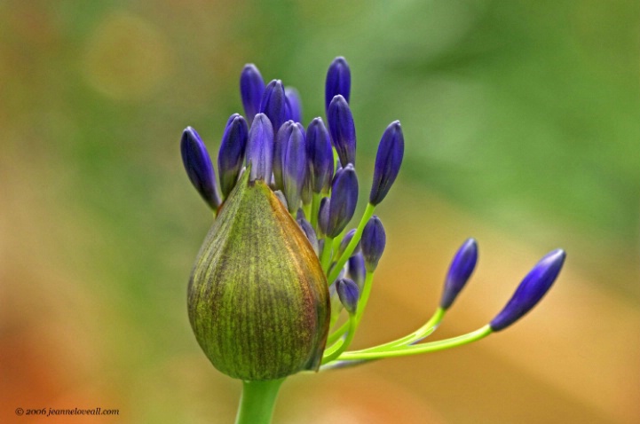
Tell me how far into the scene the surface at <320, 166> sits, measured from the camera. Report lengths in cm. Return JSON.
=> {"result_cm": 23}
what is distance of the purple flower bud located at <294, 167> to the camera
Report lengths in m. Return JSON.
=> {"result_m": 0.22}
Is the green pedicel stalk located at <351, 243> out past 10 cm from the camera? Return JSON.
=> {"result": true}
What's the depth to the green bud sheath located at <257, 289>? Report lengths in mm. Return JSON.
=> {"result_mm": 209}
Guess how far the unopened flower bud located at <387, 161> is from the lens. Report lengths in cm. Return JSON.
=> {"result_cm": 23}
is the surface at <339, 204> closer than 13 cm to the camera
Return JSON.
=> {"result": false}
